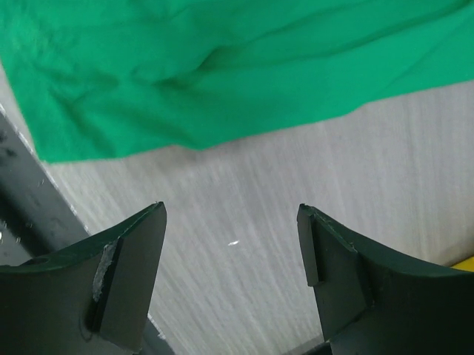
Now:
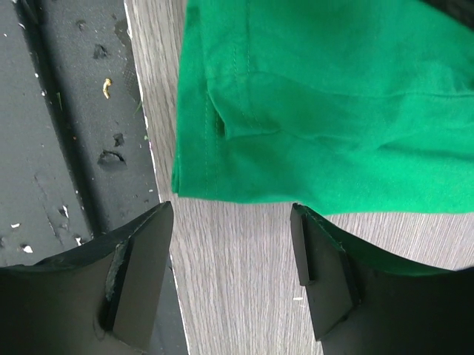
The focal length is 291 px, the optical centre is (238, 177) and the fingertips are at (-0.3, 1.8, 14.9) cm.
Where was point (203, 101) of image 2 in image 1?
[31, 75]
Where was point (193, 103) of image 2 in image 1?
[24, 78]
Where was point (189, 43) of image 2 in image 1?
out of view
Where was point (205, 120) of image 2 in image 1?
[42, 90]
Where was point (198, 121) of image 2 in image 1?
[35, 93]
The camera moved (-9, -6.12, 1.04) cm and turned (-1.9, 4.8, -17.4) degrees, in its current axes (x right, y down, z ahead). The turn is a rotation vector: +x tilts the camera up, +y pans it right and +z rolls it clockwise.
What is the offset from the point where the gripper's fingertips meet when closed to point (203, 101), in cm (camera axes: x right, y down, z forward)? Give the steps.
Match in image 1: (31, 75)
Lens distortion: small
With the camera's turn undone = (31, 75) rotated by (1.9, -4.8, 17.4) degrees = (34, -9)
Shift in x = 34 - 203 = -169 px
Pixels from centre = 34 - 238 = -204 px
Depth = (focal length * move right - pixels from centre * move ahead) / shift = (291 * (-9) - (-204) * 1.04) / (-169) = (-2619 - (-212.16)) / (-169) = -2406.84 / (-169) = 14.2 cm
Right of the camera = (x - centre x) * depth / focal length = (203 - 238) * 14.2 / 291 = -1.7 cm
Down from the camera = (y - centre y) * depth / focal length = (101 - 177) * 14.2 / 291 = -3.7 cm
From the fingertips = (right, down, depth) - fingertips = (-1.7, -3.7, 14.2) - (-0.3, 1.8, 14.9) = (-1.4, -5.5, -0.7) cm
Is that point where the fingertips would close? no
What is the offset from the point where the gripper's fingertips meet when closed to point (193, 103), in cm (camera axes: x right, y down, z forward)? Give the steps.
Match in image 1: (24, 78)
Lens distortion: small
With the camera's turn undone = (24, 78) rotated by (1.9, -4.8, 17.4) degrees = (26, -8)
Shift in x = 26 - 193 = -167 px
Pixels from centre = 26 - 238 = -212 px
Depth = (focal length * move right - pixels from centre * move ahead) / shift = (291 * (-9) - (-212) * 1.04) / (-167) = (-2619 - (-220.48)) / (-167) = -2398.52 / (-167) = 14.4 cm
Right of the camera = (x - centre x) * depth / focal length = (193 - 238) * 14.4 / 291 = -2.2 cm
Down from the camera = (y - centre y) * depth / focal length = (103 - 177) * 14.4 / 291 = -3.7 cm
From the fingertips = (right, down, depth) - fingertips = (-2.2, -3.7, 14.4) - (-0.3, 1.8, 14.9) = (-1.9, -5.5, -0.5) cm
Is that point where the fingertips would close? no
